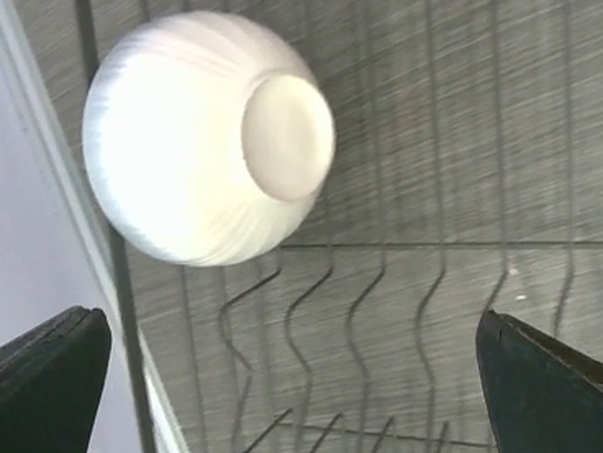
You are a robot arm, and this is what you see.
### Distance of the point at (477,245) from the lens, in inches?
around 13.2 inches

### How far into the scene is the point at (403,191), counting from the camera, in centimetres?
around 34.6 centimetres

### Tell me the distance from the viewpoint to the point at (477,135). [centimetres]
around 32.6 centimetres

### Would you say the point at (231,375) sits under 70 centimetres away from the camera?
yes

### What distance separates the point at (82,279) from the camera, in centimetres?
around 47.5 centimetres

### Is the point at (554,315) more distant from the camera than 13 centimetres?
yes

